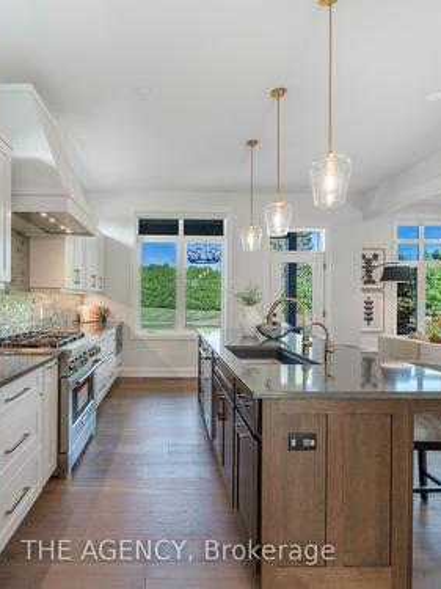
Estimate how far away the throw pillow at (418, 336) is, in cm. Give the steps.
Opposite edges: (407, 334), (429, 339)
Real size: about 30.4 cm
Size in the image = sqrt((429 - 407)^2 + (339 - 334)^2) = 23 px
Focal length: about 390 px
Depth = focal length * real size / size in the image = 390 * 30.4 / 23 = 515.5 cm
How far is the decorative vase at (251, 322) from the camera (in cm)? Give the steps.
Opposite edges: (251, 305), (251, 337)
Real size: about 31.1 cm
Size in the image = 337 - 305 = 32 px
Depth = focal length * real size / size in the image = 390 * 31.1 / 32 = 379.0 cm
